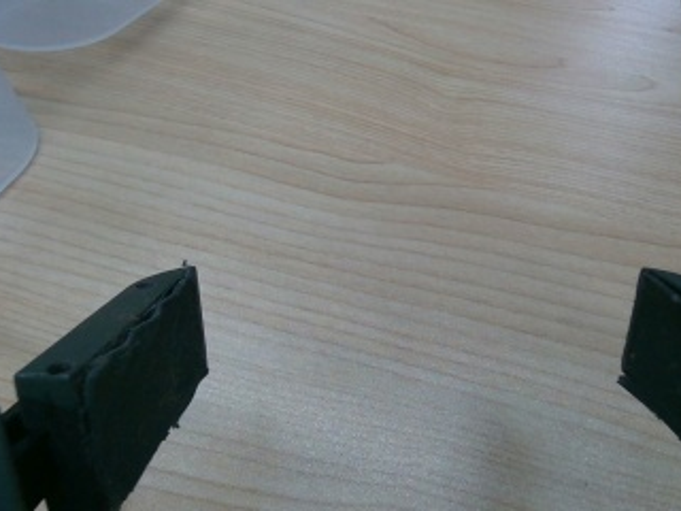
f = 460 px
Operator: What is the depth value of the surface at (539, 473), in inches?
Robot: It's roughly 4 inches from the lens.
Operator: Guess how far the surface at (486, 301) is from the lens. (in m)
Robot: That's 0.14 meters.
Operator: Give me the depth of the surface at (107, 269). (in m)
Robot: The surface at (107, 269) sits about 0.14 meters away.
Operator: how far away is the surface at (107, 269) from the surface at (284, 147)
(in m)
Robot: Approximately 0.07 meters.
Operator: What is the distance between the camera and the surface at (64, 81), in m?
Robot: Somewhere near 0.19 meters.
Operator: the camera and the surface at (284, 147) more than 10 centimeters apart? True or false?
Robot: True
